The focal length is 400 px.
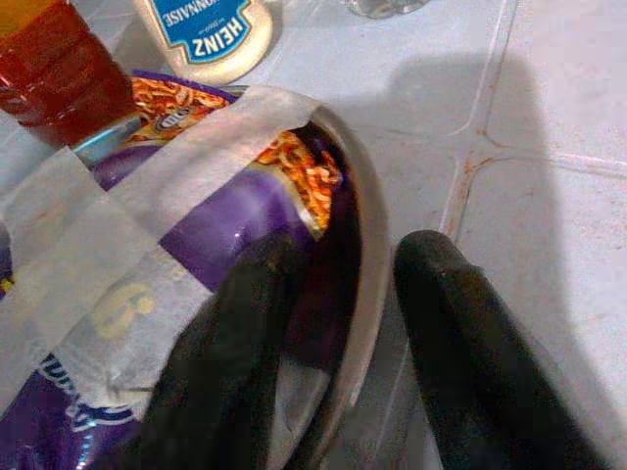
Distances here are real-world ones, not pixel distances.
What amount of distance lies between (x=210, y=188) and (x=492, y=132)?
0.297 feet

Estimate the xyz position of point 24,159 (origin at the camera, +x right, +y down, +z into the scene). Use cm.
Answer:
(-17.1, -4.2, 23.2)

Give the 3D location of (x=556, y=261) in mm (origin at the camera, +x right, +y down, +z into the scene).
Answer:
(60, 8, 97)

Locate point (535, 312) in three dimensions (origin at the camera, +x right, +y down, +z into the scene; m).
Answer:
(0.050, 0.019, 0.090)

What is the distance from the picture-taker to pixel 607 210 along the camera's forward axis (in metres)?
0.101

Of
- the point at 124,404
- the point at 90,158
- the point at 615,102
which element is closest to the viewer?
the point at 124,404

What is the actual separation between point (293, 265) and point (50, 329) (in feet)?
0.218

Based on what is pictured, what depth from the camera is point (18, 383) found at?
9.9 centimetres

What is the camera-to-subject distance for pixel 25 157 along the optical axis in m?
0.233

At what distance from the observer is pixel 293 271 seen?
0.308 feet

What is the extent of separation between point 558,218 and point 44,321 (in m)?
0.139

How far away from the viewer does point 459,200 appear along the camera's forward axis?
11.5cm

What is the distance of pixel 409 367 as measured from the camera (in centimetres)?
8.8

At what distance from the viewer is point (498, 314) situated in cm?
6.6

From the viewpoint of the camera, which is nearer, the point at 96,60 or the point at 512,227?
the point at 512,227

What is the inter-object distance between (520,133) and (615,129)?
0.079 ft

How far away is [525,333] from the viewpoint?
6.7 cm

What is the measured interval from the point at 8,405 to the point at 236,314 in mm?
76

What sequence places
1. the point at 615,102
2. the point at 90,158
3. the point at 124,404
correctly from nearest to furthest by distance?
the point at 124,404
the point at 615,102
the point at 90,158

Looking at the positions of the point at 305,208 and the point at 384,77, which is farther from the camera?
the point at 384,77

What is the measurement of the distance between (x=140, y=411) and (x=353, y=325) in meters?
0.054

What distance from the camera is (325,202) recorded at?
0.372 ft

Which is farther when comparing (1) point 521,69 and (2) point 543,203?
(1) point 521,69
